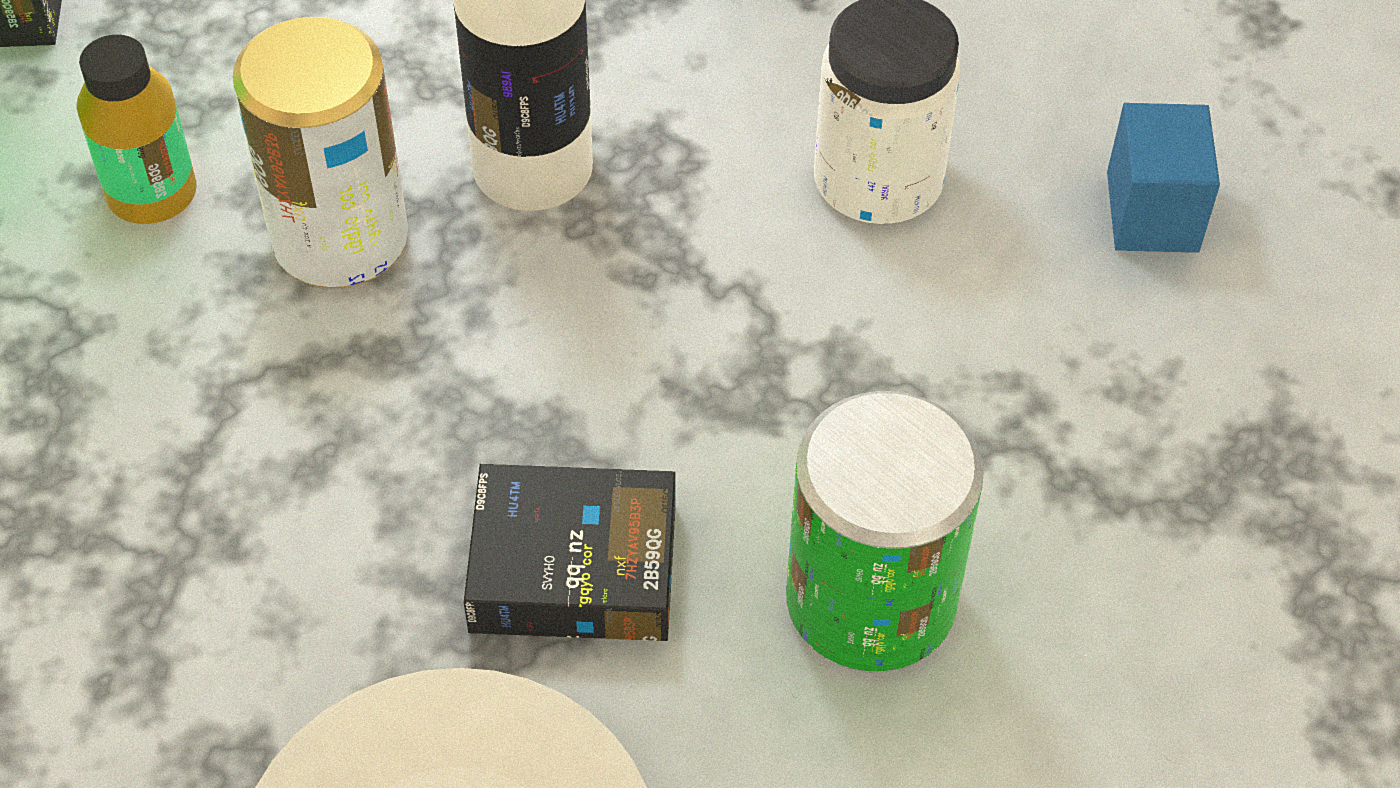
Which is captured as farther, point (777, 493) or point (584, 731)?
point (777, 493)

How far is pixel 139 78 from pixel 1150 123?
1.552 feet

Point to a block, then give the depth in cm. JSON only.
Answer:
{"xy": [1162, 177], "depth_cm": 104.2}

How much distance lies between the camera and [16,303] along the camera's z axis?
105.9cm

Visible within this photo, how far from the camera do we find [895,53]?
101.9 centimetres

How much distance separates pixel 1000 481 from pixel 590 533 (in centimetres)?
19.0

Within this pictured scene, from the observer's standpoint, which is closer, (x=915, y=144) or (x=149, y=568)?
(x=149, y=568)

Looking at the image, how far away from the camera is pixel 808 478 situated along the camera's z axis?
876mm

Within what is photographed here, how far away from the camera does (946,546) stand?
875 millimetres

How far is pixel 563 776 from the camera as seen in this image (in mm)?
910

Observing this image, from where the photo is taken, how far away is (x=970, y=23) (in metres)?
1.171

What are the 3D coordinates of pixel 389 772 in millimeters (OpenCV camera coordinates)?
(-127, 155, 915)

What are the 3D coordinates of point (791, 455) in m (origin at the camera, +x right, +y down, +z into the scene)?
(0.042, 0.028, 1.014)

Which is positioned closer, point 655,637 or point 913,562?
point 913,562

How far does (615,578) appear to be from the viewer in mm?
943

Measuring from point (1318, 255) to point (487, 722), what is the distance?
0.467 meters

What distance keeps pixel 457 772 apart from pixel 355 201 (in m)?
0.269

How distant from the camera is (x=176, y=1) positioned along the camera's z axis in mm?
1175
